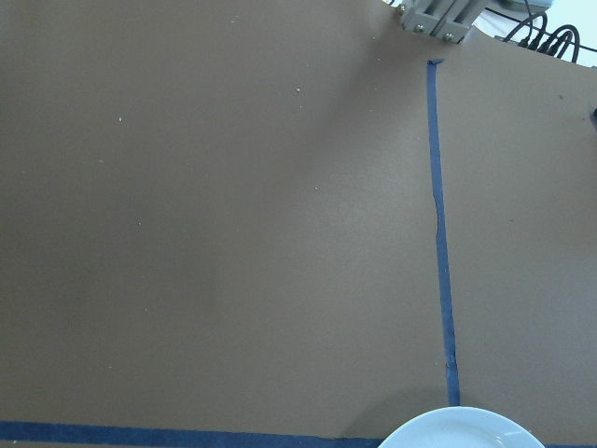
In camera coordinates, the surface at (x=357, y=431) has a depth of 290mm.
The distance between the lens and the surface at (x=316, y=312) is 311mm.
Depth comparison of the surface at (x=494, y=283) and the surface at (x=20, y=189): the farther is the surface at (x=494, y=283).
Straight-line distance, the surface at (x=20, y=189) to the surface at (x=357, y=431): 275mm.
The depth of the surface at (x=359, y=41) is 414mm.
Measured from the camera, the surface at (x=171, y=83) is 343mm away.
